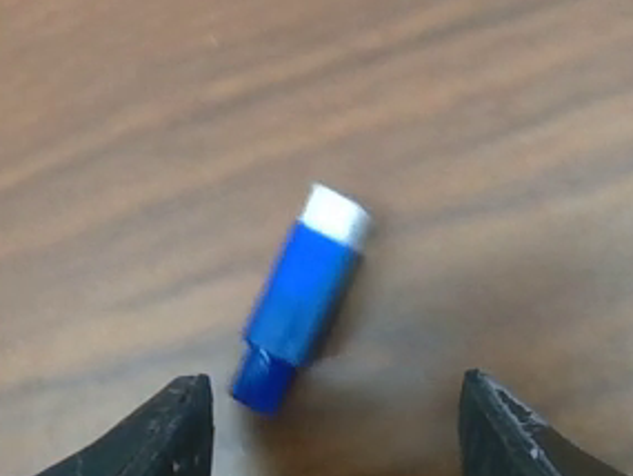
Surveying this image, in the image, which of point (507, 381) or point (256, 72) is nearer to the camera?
point (507, 381)

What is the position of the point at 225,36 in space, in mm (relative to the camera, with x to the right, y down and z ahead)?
(-18, -39, 174)

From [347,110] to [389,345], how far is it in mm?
45

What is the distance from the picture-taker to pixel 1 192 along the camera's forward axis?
18.1 cm

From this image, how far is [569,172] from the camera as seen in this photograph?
6.01 inches

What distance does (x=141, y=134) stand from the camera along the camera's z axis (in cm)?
17.5

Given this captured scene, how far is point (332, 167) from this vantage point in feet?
0.537

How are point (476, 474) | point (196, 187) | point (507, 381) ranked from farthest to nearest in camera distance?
point (196, 187), point (507, 381), point (476, 474)

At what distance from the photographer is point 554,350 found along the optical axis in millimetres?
148

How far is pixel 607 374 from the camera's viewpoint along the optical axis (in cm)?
14.5

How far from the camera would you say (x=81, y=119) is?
17.9cm

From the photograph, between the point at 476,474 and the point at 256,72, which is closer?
the point at 476,474

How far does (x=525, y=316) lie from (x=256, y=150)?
0.059 meters

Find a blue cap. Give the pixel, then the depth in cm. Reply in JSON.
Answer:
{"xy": [300, 294], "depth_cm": 14.5}

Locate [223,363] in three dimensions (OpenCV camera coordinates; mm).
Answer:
(-17, 24, 163)

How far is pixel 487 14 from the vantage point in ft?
0.529

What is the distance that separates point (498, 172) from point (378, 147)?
0.073 ft

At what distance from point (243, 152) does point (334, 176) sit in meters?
0.019
